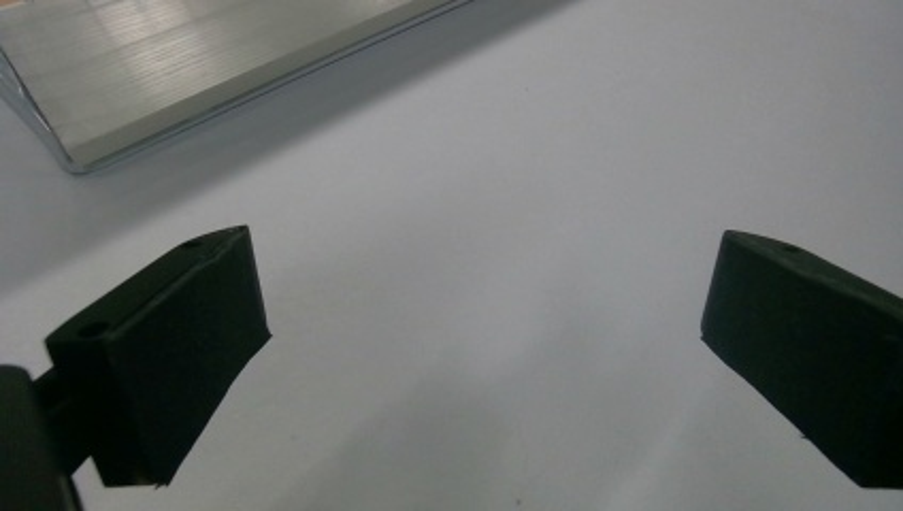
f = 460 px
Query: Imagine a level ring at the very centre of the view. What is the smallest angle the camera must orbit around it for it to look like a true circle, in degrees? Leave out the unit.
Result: 37
